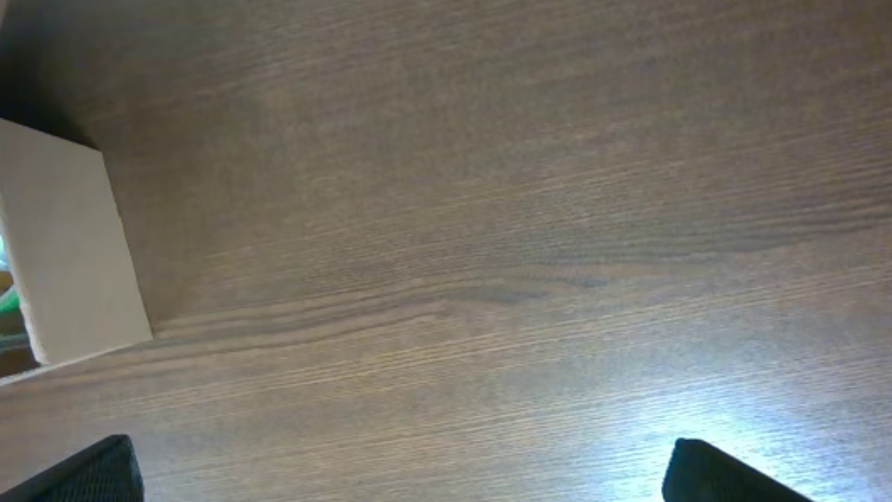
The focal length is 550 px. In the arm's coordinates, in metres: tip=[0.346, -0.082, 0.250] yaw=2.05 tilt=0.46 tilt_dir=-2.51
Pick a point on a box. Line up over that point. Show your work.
Box: at (81, 315)
Going straight down, the gripper lands at: (439, 325)
Error right in the picture: about -0.204 m
Error up in the picture: about 0.008 m
Picture right, in the arm's axes = (cos(yaw), sin(yaw)) = (cos(2.05), sin(2.05)) = (-0.461, 0.887)
Picture up, in the arm's axes = (-sin(yaw), cos(yaw)) = (-0.887, -0.461)
Move = error right * picture right + error up * picture up = -0.204 * (-0.461, 0.887) + 0.008 * (-0.887, -0.461) = (0.087, -0.185) m
New position = tip + move = (0.346, -0.082) + (0.087, -0.185) = (0.433, -0.267) m
Length of the move = sqrt(0.087^2 + (-0.185)^2) = 0.204 m
Lined up already (within 0.02 m)? 0.204 >= 0.02, so no
